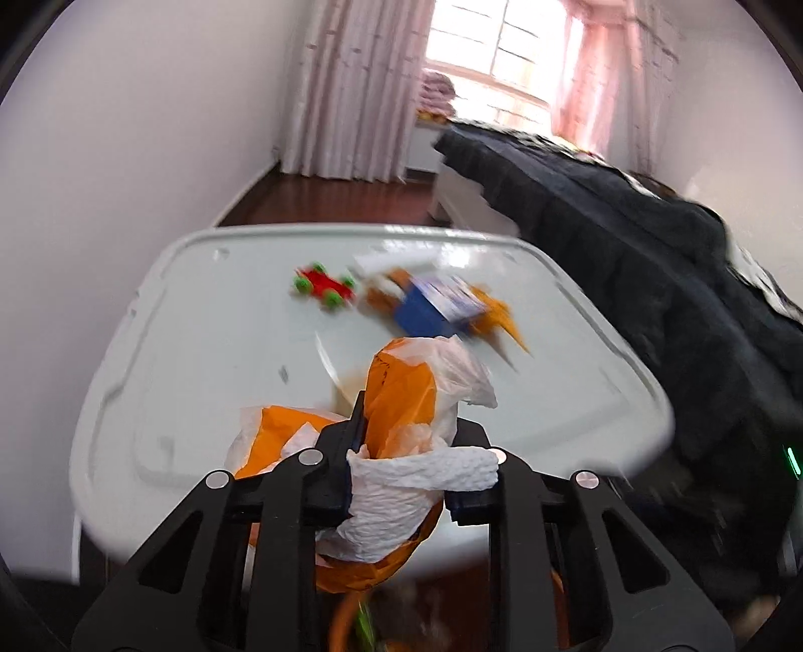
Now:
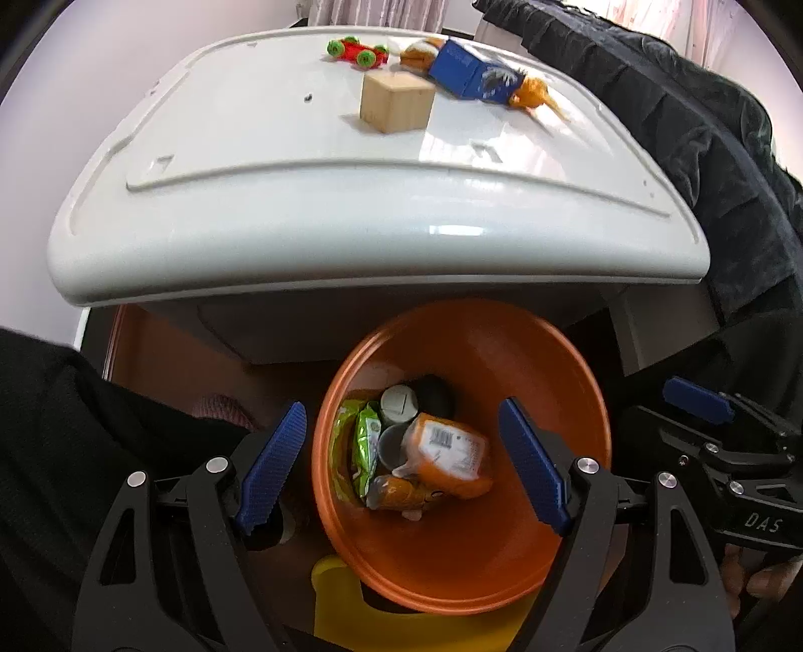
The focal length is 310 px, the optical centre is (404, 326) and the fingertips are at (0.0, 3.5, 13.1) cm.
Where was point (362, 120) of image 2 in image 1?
[335, 412]
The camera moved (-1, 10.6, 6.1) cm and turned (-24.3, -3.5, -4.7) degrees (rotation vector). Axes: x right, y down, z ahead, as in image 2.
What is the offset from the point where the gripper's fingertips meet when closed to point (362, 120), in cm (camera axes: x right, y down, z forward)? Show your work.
Match in image 1: (335, 412)
Lens distortion: too large to triangulate
Depth by eye ≈ 18.0 cm
Right of the camera ≈ -2.9 cm
Down from the camera ≈ -14.4 cm
Offset = (right, down, depth) - fingertips = (-2.9, -14.4, 18.0) - (0.0, 3.5, 13.1) = (-2.9, -17.9, 4.9) cm
Between the fingers? no
